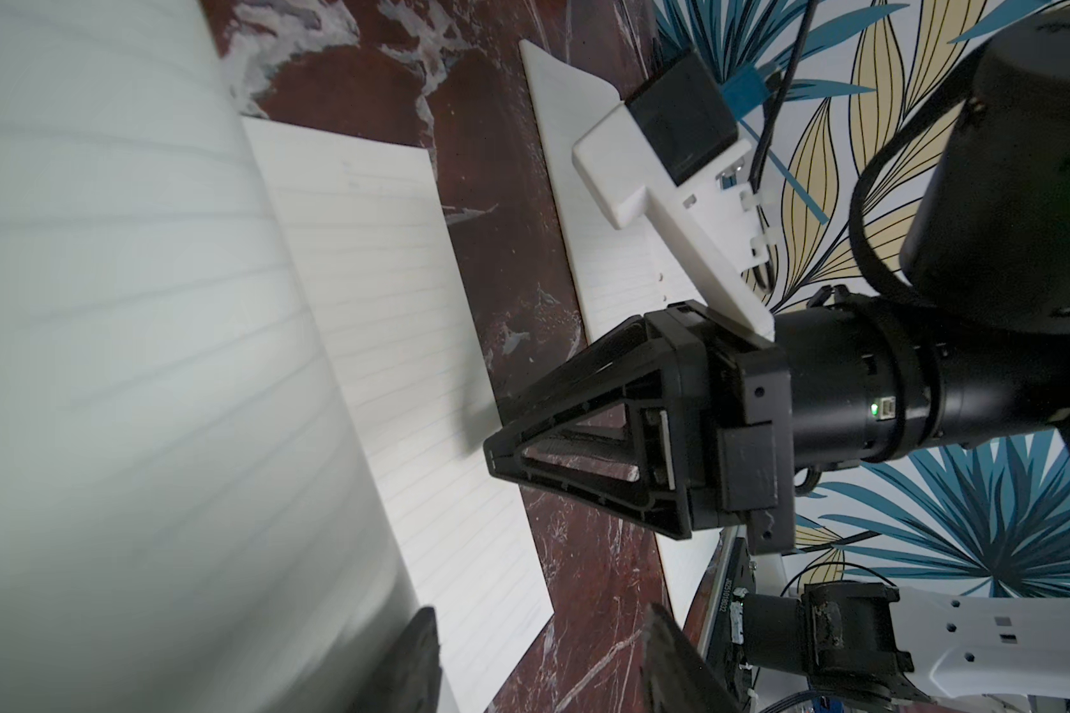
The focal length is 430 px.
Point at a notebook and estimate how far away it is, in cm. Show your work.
Location: (351, 190)
Edge pixels: (333, 134), (520, 656)
Apparent span = √((520 − 333)² + (656 − 134)²) = 554 px
Real span ≈ 21.4 cm
Depth = focal length × real span ÷ apparent span = 430 × 21.4 ÷ 554 = 16.6 cm
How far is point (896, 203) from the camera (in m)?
0.517
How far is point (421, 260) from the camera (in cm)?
17.8
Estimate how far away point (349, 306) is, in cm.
14.9
